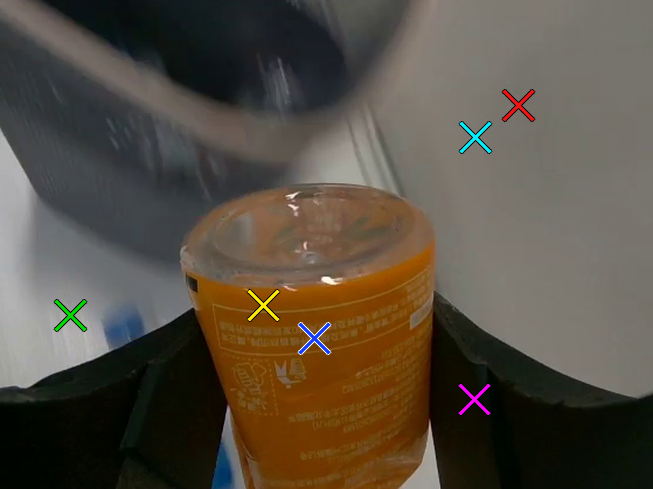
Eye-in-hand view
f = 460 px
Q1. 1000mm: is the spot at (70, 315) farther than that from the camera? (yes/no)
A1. No

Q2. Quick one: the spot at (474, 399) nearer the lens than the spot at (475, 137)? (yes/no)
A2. Yes

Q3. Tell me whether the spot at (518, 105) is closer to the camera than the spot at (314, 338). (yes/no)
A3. No

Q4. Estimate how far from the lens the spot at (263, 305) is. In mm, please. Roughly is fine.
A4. It's about 86mm away.

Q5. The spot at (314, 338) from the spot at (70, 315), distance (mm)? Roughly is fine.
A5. Best guess: 390mm.

